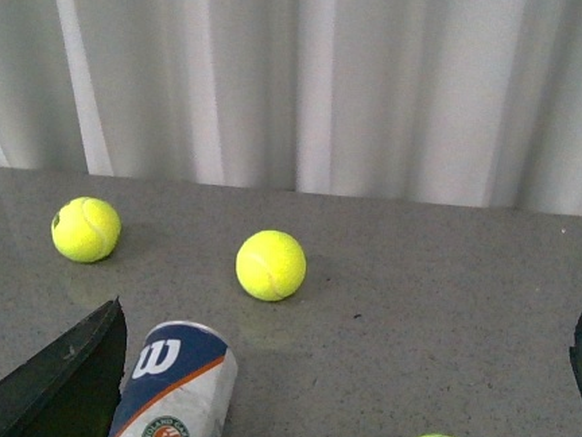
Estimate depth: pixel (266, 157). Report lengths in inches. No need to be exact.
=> 29 inches
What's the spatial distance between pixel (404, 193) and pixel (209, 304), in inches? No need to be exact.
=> 13 inches
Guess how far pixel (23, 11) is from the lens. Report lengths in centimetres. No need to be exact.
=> 65 centimetres
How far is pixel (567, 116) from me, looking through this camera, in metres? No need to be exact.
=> 0.63 metres
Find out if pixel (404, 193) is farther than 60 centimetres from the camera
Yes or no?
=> Yes
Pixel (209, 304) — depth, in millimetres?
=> 524 millimetres
